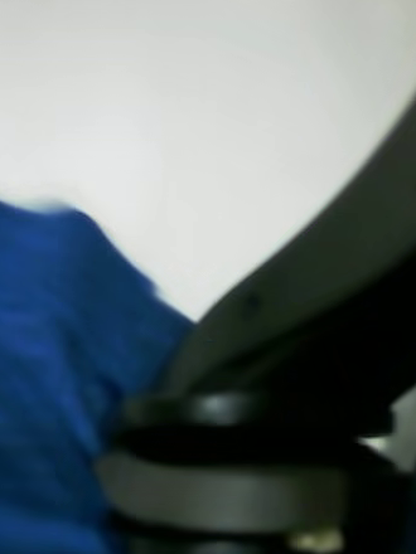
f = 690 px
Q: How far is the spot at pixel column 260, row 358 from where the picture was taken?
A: 88 mm
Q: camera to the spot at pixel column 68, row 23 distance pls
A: 177 mm
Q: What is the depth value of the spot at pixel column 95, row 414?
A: 126 mm
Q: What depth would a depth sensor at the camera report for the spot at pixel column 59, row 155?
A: 160 mm
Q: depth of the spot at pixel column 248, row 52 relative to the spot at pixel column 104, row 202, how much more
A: 29 mm
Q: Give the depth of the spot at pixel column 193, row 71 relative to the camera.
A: 180 mm
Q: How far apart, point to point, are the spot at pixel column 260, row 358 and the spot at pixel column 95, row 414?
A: 50 mm
